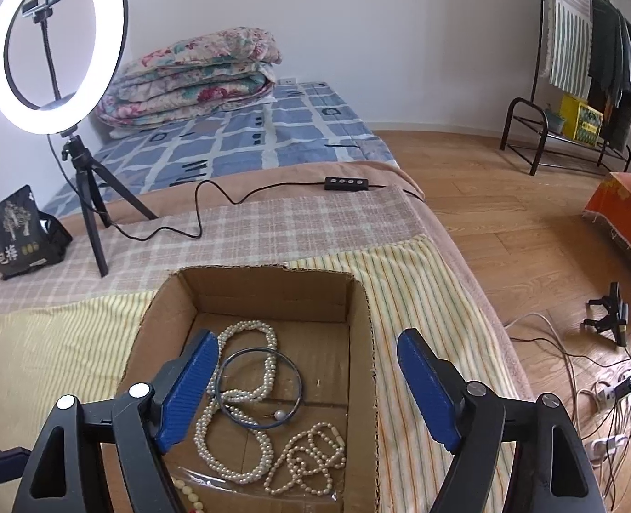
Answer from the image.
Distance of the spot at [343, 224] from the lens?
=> 37 cm
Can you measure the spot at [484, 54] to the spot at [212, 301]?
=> 193 cm
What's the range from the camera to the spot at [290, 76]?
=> 127 cm
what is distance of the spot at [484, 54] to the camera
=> 116 cm
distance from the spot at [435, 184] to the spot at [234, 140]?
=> 82 cm
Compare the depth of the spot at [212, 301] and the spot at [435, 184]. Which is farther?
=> the spot at [435, 184]
